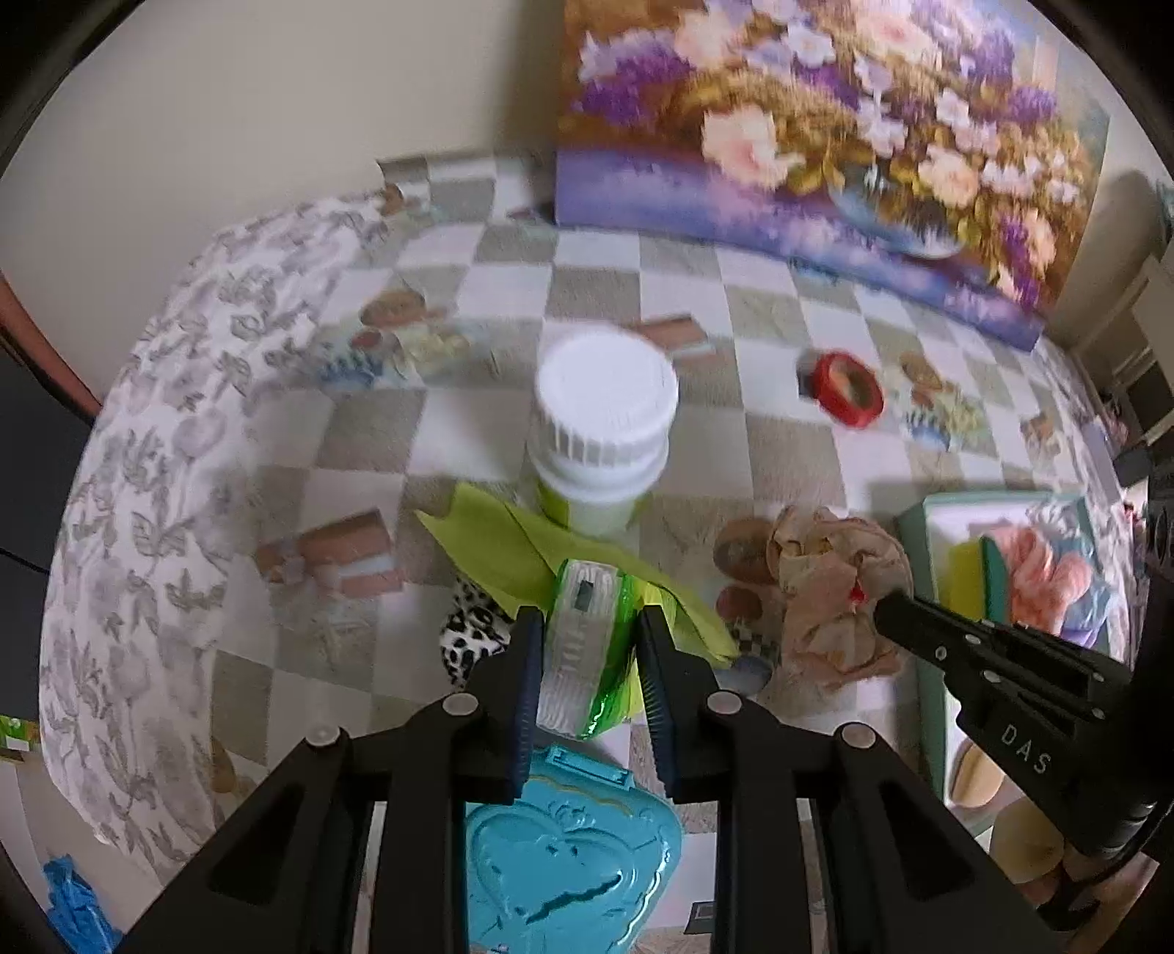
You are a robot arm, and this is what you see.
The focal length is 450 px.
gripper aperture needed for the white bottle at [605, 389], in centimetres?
4.8 cm.
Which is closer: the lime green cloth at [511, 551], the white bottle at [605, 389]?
The white bottle.
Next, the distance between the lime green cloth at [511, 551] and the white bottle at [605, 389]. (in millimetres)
85 mm.
